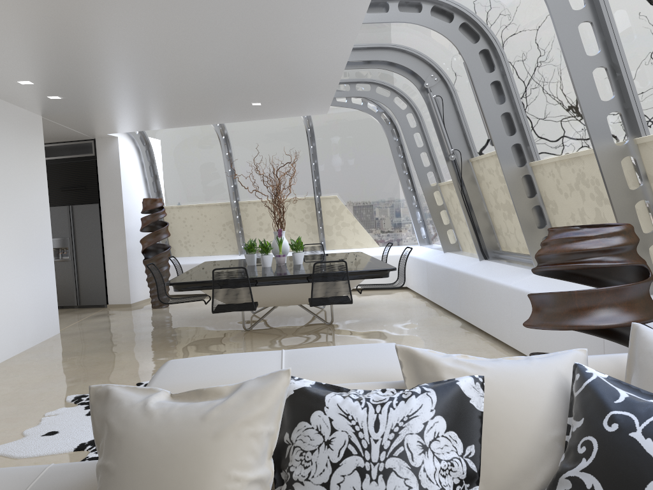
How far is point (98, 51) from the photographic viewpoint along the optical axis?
16.1 ft

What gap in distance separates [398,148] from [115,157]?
483 cm

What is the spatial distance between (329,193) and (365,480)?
9033 mm

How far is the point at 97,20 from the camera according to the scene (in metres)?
4.18

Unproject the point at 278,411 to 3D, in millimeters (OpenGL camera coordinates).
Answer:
(-125, -432, -1465)

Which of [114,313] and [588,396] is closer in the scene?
[588,396]

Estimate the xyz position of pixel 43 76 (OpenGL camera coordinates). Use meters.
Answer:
(-2.80, 1.66, -5.60)

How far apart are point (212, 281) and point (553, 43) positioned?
12.0 ft

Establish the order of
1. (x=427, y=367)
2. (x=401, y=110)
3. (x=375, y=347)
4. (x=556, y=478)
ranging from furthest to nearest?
(x=401, y=110)
(x=375, y=347)
(x=427, y=367)
(x=556, y=478)

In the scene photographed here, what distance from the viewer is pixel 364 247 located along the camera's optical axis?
34.2 feet

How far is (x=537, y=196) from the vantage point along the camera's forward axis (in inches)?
203

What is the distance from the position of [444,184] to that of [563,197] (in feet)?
10.4

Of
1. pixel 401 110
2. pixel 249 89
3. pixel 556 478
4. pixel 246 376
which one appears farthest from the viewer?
pixel 401 110

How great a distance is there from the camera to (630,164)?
12.1ft

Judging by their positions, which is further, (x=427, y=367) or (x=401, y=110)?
(x=401, y=110)

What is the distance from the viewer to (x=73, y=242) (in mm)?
9802

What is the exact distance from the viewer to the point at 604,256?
2.74m

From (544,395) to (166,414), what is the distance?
1.01m

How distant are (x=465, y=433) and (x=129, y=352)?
542 cm

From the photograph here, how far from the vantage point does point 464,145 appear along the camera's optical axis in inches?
258

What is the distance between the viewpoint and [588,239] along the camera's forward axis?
2.77 meters

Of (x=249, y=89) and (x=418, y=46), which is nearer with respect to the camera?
(x=418, y=46)

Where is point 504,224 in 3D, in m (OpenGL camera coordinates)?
(1.96, 0.23, -6.24)
